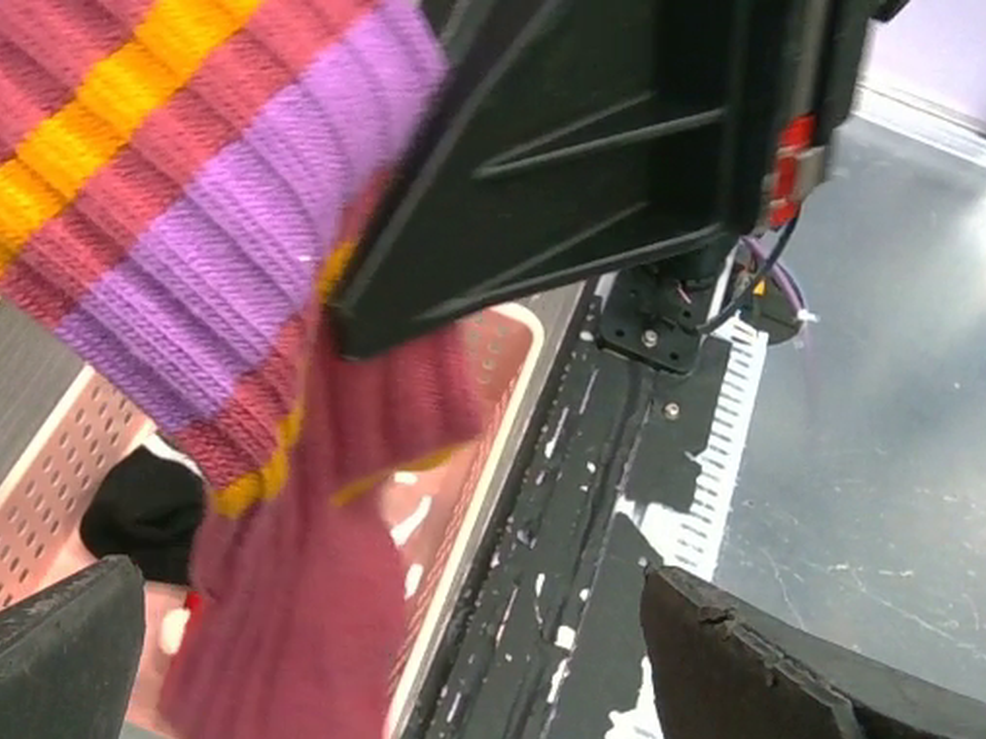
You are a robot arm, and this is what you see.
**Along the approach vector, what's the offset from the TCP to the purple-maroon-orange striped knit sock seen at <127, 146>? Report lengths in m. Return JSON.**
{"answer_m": 0.029}

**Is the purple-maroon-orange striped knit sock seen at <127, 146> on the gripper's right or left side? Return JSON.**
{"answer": "left"}

